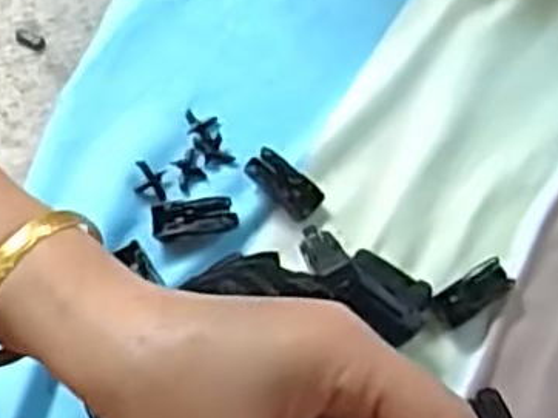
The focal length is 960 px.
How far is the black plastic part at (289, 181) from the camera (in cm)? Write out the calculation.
Endpoints: (250, 158), (316, 212)
Actual size ≈ 4.9 cm
Size in pixels = √((316 - 250)² + (212 - 158)²) = 85 px
Distance from the camera = focal length · actual size / size in pixels = 960 · 4.9 / 85 = 55.3 cm
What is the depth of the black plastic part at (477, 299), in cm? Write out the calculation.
Endpoints: (436, 318), (507, 274)
Actual size ≈ 4.6 cm
Size in pixels = √((507 - 436)² + (318 - 274)²) = 84 px
Distance from the camera = focal length · actual size / size in pixels = 960 · 4.6 / 84 = 52.6 cm
